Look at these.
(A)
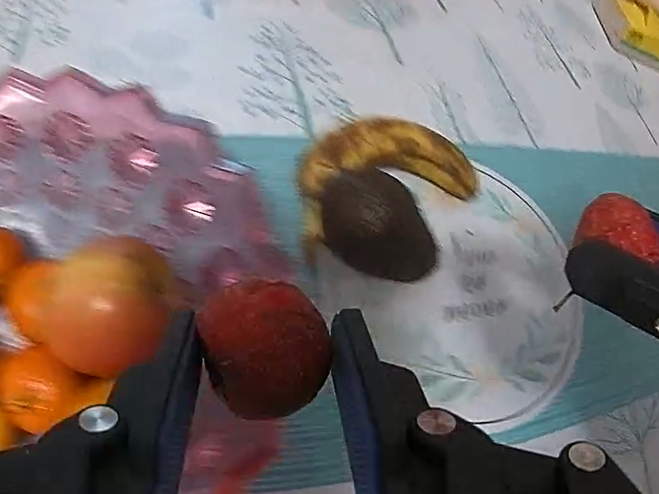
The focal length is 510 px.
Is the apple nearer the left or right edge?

Left.

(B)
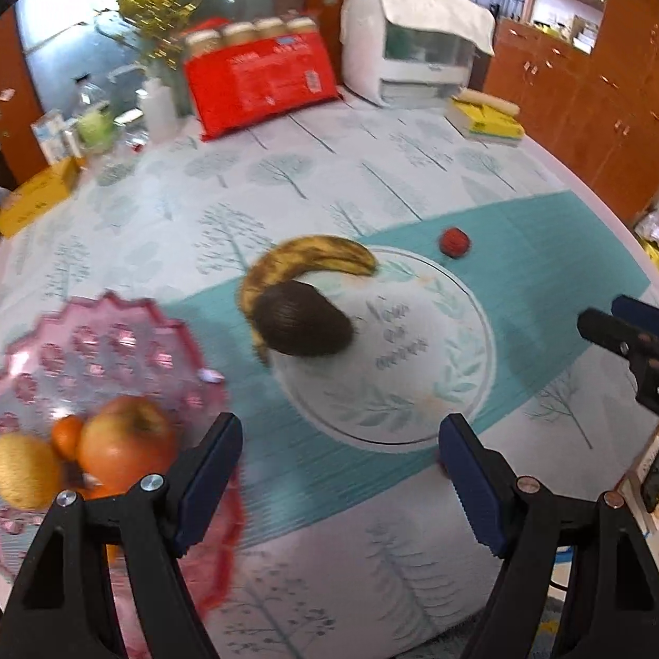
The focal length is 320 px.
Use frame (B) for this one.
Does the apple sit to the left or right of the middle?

Left.

